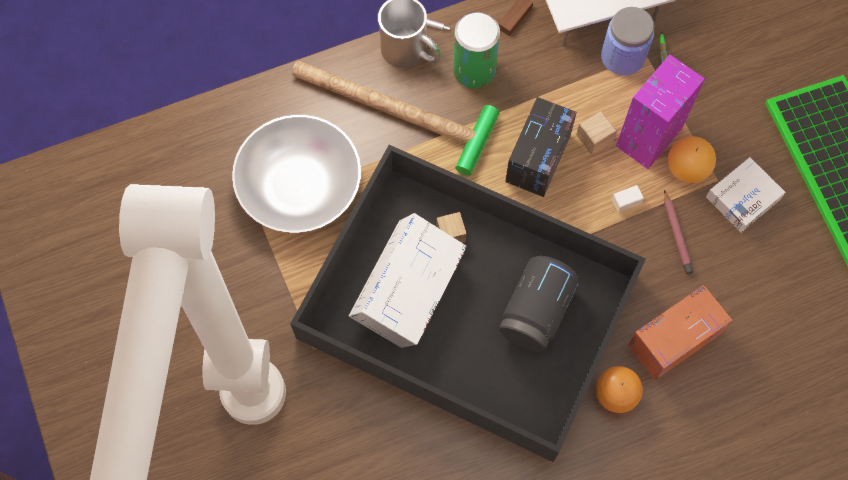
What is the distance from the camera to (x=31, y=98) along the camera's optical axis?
2686mm

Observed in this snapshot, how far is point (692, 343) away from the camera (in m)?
1.582

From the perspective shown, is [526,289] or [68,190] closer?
[526,289]

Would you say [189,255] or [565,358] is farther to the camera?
[565,358]

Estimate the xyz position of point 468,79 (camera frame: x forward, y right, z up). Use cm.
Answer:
(176.8, 6.8, 24.4)

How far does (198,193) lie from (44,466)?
5.016 ft

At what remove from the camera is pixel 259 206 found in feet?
5.608

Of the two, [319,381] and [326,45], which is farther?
[326,45]

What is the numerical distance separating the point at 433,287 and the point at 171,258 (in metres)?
0.603

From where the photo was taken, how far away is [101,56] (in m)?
2.724

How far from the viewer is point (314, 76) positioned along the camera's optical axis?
5.828ft

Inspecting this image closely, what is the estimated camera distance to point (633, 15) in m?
1.726

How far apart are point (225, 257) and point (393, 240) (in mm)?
256

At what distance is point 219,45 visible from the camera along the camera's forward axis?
273.3 cm

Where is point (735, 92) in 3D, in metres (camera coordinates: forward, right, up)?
(1.793, 0.480, 0.227)

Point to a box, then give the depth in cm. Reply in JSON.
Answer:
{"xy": [745, 194], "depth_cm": 170.0}

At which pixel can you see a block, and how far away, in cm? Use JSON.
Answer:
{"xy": [627, 198], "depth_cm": 170.4}

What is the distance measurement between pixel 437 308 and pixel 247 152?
36.7cm

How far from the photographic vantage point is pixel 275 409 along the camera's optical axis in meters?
1.592
